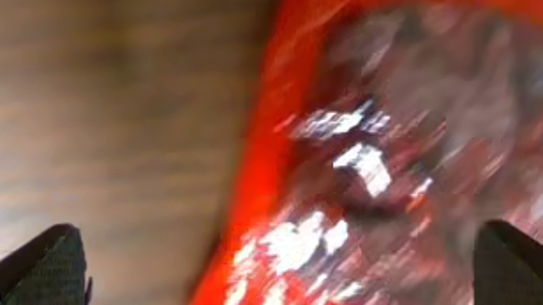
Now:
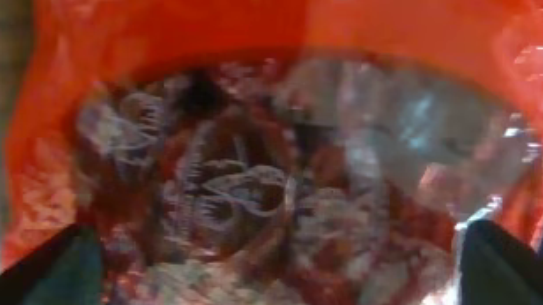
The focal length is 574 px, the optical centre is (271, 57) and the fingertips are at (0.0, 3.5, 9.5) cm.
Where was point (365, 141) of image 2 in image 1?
[507, 77]
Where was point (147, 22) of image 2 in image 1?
out of view
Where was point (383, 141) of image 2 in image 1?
[518, 80]
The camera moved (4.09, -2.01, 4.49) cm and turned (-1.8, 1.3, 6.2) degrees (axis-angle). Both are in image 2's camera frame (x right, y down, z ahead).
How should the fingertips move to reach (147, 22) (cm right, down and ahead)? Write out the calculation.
Same point in image 1: out of view, so can't triangulate
Depth ≈ 7.7 cm
Right of the camera = (x − centre x) × depth / focal length = (147 − 271) × 7.7 / 574 = -1.7 cm
Down from the camera = (y − centre y) × depth / focal length = (22 − 57) × 7.7 / 574 = -0.5 cm
From the fingertips = (right, down, depth) − fingertips = (-1.7, -0.5, 7.7) − (0.0, 3.5, 9.5) = (-1.7, -4.0, -1.8) cm
Is that point where the fingertips would close? no
